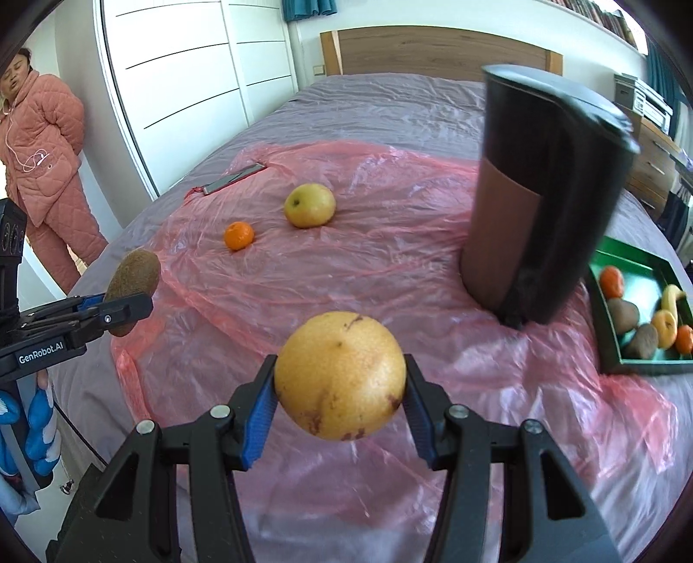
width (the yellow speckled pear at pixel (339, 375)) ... 51 millimeters
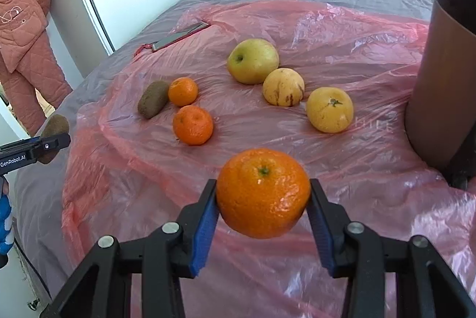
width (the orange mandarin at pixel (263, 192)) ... 43 millimeters
